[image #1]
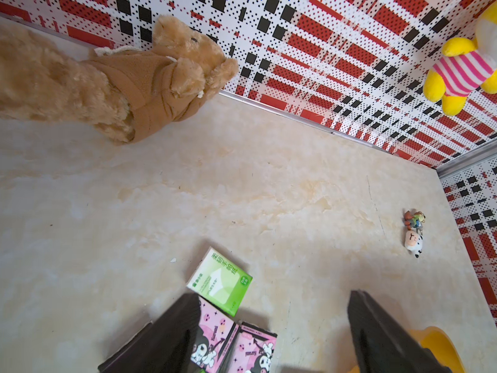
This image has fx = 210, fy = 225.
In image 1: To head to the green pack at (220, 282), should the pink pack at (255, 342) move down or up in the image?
Up
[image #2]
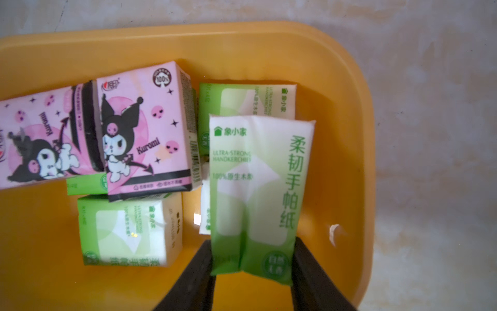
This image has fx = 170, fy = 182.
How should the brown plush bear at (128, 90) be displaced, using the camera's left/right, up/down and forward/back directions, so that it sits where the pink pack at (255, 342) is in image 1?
5.9 inches to the right, 11.6 inches down, 0.8 inches forward
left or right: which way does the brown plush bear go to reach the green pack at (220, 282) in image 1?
Right
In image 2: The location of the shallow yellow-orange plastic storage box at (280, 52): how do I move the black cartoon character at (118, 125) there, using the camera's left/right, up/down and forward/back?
4.0 inches to the right, 1.6 inches up, 0.2 inches back
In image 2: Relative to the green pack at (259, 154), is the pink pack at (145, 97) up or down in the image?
Up
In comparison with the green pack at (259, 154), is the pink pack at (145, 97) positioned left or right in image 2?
Left
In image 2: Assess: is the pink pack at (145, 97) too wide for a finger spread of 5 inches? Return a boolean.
False
